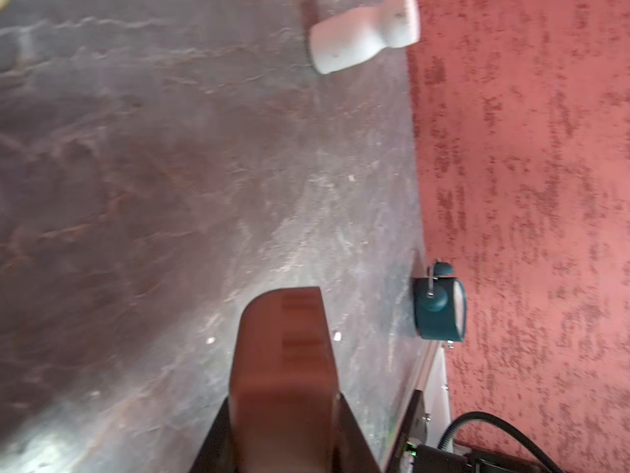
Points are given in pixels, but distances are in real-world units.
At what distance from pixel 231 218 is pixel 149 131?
57 mm

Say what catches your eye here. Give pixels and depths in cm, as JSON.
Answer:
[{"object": "teal clock", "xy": [440, 308], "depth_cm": 46.9}]

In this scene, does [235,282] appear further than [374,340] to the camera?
No

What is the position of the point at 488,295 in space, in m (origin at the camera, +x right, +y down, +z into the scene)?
(0.300, 0.095, 0.620)

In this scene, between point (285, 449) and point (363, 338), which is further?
point (363, 338)

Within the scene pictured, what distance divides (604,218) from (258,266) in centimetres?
55.7

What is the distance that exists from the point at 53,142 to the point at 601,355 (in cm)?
73.3

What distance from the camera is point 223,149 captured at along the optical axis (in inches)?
6.55

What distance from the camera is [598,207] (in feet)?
1.71

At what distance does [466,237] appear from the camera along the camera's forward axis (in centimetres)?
61.1

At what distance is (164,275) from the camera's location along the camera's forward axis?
5.27 inches

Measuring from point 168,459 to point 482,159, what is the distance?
1.908 feet

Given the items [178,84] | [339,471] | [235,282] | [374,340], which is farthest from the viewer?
[374,340]

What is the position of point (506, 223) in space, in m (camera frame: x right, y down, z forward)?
(0.309, -0.021, 0.577)

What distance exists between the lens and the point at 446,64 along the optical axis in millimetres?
552

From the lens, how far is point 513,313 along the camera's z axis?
610mm

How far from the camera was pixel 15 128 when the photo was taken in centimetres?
9.0

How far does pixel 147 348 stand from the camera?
0.417ft
